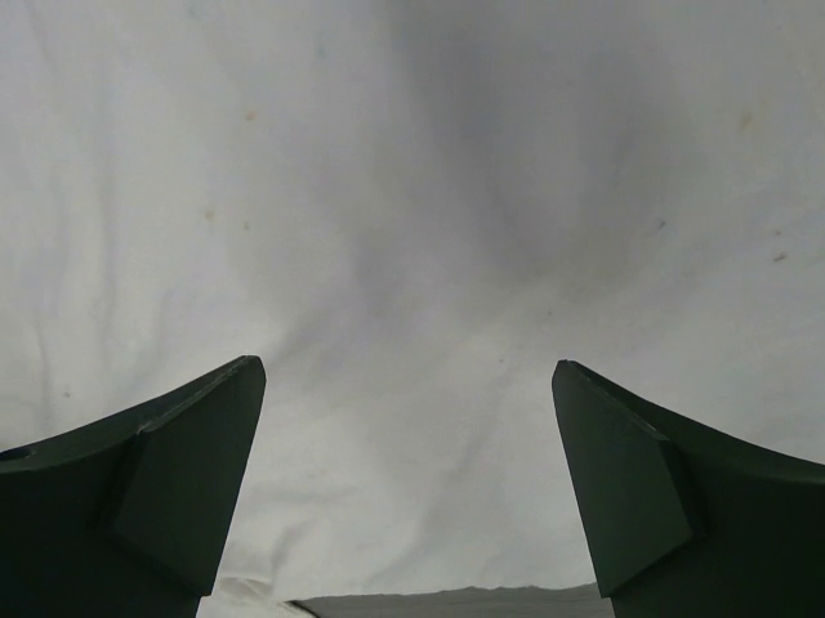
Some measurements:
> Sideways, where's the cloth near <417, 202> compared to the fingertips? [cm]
Right by 0.3 centimetres
